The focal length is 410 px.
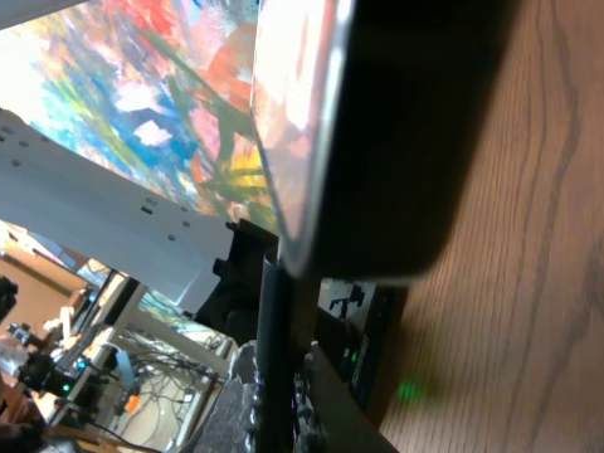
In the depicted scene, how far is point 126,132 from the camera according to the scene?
125.7cm

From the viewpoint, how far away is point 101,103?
1180 mm

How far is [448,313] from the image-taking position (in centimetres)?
34.2

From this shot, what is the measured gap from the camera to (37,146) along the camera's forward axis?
26.3 centimetres

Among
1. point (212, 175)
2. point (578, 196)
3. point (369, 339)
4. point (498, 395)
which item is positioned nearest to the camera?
point (498, 395)

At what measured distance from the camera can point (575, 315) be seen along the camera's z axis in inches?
10.55

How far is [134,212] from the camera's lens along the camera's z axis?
0.905 feet

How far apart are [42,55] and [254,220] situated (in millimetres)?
812

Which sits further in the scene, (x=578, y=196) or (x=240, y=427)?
(x=578, y=196)

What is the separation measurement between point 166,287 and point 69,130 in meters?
1.355

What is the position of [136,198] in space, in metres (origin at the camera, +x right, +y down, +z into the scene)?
(-0.119, -0.020, 0.284)

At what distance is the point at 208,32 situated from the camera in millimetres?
853

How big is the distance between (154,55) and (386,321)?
881 millimetres

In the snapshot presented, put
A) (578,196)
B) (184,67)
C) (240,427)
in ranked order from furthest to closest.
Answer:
1. (184,67)
2. (578,196)
3. (240,427)

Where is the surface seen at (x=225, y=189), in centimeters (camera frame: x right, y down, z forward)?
(-25.0, -12.1, 132.0)

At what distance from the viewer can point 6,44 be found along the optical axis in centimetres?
111.5

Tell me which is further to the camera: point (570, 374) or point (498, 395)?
point (498, 395)

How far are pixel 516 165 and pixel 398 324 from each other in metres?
0.178

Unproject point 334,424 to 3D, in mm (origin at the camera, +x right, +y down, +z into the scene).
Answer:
(5, 29, 59)

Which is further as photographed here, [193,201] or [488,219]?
[193,201]

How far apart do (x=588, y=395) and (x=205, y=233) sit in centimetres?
25.4

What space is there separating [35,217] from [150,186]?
1302mm

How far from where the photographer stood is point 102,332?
1.308 m
